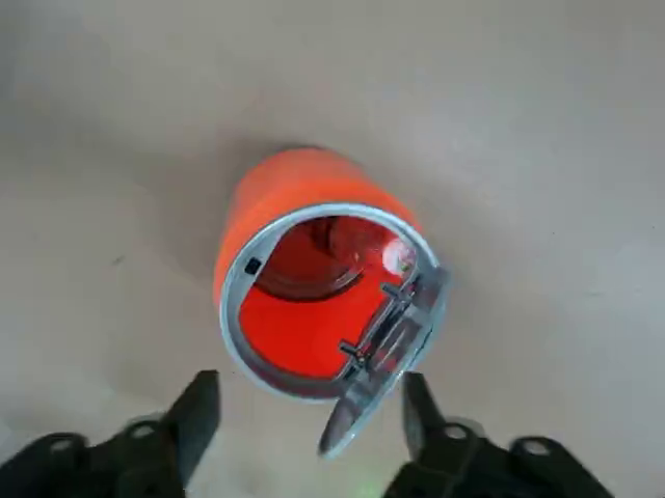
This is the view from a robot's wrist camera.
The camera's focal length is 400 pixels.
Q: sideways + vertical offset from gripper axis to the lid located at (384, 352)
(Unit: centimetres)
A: You'd move 4.2 cm right and 3.4 cm down.
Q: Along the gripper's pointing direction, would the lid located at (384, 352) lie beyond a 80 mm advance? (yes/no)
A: yes
